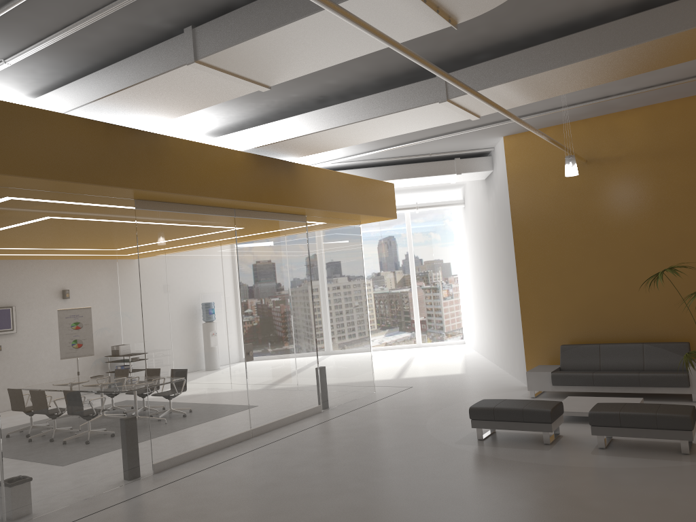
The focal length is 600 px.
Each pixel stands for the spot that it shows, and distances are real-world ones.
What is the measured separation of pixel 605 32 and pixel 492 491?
4528mm

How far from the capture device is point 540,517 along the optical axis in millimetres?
4889

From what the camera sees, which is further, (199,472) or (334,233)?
(334,233)

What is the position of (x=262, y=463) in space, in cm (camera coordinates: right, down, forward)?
(-102, 242, 720)

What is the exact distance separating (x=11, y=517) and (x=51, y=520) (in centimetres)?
35

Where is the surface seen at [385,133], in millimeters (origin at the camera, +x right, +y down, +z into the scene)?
(508, -1715, 8110)

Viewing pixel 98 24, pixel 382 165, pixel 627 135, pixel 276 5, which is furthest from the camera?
pixel 382 165

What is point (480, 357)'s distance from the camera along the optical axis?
1514cm

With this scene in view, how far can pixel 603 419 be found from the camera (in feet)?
21.5

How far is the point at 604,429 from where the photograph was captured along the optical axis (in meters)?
6.57

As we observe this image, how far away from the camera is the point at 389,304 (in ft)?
62.1

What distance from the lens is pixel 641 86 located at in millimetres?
8590

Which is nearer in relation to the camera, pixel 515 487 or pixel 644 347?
pixel 515 487

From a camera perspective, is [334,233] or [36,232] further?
[334,233]

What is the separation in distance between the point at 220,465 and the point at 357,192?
531 cm

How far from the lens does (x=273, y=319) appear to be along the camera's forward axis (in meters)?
9.21

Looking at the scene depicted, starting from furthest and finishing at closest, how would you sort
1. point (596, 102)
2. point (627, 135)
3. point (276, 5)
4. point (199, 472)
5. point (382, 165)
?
1. point (382, 165)
2. point (627, 135)
3. point (596, 102)
4. point (199, 472)
5. point (276, 5)

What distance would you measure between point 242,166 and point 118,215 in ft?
6.08

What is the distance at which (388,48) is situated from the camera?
6.43 metres

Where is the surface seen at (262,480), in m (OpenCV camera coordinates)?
(-0.92, 2.38, 6.53)

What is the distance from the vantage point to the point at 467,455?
22.4 feet

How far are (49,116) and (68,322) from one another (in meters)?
2.13

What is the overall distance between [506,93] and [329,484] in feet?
15.3
